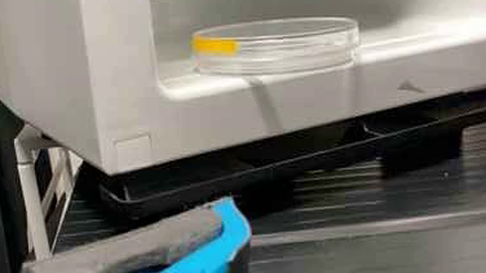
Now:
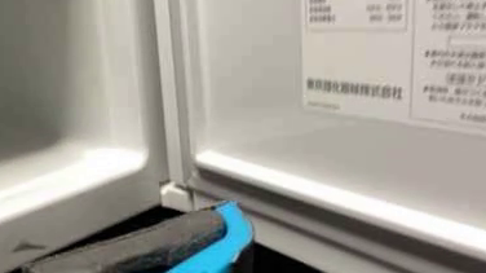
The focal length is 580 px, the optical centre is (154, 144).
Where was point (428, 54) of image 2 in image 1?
out of view
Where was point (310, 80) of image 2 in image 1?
out of view
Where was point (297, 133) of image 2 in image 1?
out of view
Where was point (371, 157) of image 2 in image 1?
out of view
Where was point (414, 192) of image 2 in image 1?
out of view
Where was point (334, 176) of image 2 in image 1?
out of view
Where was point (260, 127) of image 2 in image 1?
out of view
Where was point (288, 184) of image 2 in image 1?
out of view
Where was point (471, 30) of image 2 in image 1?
out of view
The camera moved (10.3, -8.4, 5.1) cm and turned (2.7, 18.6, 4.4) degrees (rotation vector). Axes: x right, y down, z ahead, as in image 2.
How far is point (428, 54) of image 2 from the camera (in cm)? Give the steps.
In image 1: out of view, so can't triangulate
Depth by eye ≈ 21.6 cm
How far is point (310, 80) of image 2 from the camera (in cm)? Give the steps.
In image 1: out of view, so can't triangulate
Depth by eye ≈ 26.9 cm
